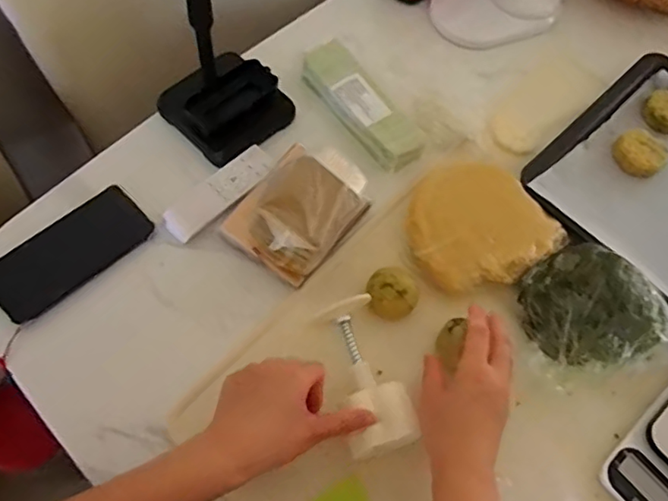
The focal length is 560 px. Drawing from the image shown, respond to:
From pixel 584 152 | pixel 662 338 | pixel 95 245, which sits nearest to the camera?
pixel 662 338

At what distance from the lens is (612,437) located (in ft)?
1.771

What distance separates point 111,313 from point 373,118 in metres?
0.349

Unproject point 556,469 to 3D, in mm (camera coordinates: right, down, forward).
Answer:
(209, 206, 524)

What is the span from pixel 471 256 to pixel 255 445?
28.8 cm

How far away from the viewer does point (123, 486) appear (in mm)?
415

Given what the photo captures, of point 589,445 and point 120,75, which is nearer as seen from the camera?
point 589,445

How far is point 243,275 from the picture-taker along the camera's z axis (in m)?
0.581

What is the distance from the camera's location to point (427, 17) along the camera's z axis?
0.784m

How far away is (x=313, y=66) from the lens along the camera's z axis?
0.674m

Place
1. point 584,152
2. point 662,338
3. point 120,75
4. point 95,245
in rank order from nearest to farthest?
point 662,338 → point 95,245 → point 584,152 → point 120,75

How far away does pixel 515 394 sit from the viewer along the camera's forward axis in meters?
0.557

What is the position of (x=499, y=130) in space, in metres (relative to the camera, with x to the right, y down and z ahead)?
(0.198, -0.144, 0.676)

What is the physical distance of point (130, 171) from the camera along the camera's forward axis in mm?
617

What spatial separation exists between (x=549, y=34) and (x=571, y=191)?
0.248 meters

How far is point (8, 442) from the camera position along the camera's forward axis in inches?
23.14

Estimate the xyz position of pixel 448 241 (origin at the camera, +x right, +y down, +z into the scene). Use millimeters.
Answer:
(119, -10, 583)

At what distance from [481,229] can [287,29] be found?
0.373 metres

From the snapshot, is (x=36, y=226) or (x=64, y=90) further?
(x=64, y=90)

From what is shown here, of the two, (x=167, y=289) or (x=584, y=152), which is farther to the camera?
(x=584, y=152)

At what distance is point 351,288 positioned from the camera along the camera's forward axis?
584 millimetres

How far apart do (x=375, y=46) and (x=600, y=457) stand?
0.538 m

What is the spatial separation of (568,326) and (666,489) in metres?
0.169
